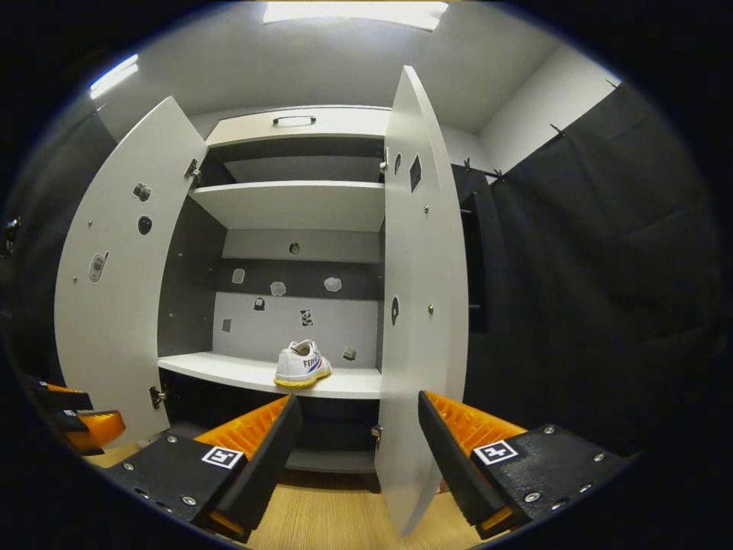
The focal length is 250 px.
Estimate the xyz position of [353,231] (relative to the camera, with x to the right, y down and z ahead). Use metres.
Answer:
(-0.039, -0.156, 0.751)

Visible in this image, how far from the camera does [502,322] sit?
0.85 metres

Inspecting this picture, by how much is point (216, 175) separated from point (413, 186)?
1.989 feet

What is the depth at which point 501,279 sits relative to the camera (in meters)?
0.91

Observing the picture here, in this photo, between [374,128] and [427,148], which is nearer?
[427,148]

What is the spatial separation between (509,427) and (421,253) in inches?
7.30

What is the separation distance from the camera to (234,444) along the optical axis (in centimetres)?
7.2

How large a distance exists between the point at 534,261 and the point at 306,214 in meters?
0.87

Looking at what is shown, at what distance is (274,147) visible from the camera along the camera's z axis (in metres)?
0.53

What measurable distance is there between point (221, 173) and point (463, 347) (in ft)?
2.53

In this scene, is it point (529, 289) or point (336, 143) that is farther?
point (529, 289)

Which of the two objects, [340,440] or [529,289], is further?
[529,289]

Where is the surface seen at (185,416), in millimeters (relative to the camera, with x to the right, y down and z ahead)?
(-461, 411, 389)

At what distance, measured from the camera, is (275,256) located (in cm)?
70.8

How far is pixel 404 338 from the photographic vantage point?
27.0cm

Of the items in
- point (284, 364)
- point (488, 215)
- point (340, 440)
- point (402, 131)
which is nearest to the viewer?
point (402, 131)

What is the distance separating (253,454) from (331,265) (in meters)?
0.66

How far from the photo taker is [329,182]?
0.49 meters

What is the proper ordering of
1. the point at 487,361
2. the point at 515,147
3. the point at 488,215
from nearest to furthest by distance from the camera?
the point at 487,361
the point at 488,215
the point at 515,147

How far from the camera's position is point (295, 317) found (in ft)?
2.19

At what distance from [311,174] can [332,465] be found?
857mm

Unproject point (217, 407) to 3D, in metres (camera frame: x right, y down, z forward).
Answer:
(-0.433, 0.439, 0.514)

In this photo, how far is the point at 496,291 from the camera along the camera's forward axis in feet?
2.93
